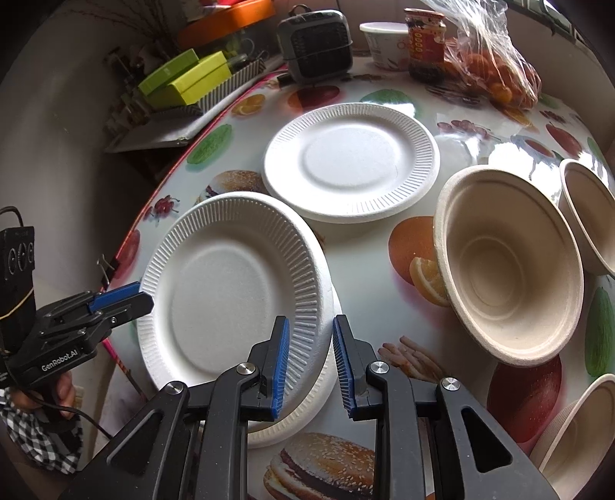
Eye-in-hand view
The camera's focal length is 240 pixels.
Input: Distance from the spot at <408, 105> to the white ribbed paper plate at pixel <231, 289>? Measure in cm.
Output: 30.7
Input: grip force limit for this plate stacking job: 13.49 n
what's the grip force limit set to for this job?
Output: the grip force limit is 13.49 n.
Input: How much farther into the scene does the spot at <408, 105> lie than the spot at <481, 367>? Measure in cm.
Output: 12.6
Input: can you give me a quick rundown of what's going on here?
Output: a black gripper with blue pads is at a white ribbed plate on a table with a food-print cover, and another gripper labelled genrobot.ai is at the plate's left side. there's another white plate further back and some beige bowls on the right. at the back of the table there's a dark boxy object, a jar, a white tub and a clear plastic bag.
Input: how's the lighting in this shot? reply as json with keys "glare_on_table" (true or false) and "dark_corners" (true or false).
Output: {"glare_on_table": true, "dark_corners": true}
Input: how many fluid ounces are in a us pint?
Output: there are 16 us fluid ounces in a us pint.
